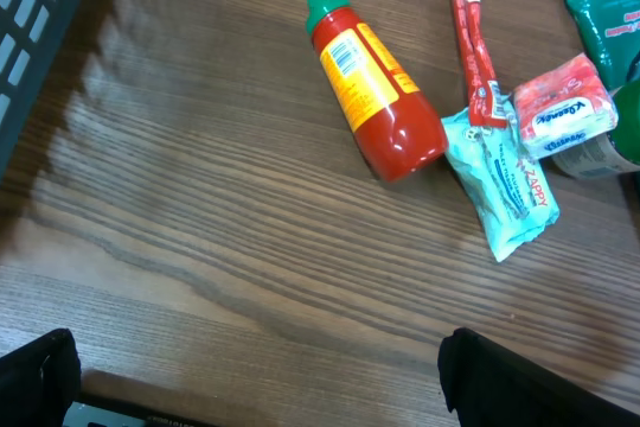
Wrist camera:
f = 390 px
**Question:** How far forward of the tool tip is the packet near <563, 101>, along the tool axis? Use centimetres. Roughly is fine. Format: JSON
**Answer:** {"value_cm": 23}

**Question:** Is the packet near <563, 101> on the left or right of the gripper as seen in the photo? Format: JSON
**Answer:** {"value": "right"}

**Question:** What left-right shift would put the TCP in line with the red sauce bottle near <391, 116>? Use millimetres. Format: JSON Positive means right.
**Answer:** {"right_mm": 94}

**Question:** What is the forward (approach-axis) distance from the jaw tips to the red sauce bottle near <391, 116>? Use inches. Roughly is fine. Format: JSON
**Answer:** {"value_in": 8}

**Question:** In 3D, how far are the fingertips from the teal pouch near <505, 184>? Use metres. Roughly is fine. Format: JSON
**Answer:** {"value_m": 0.30}

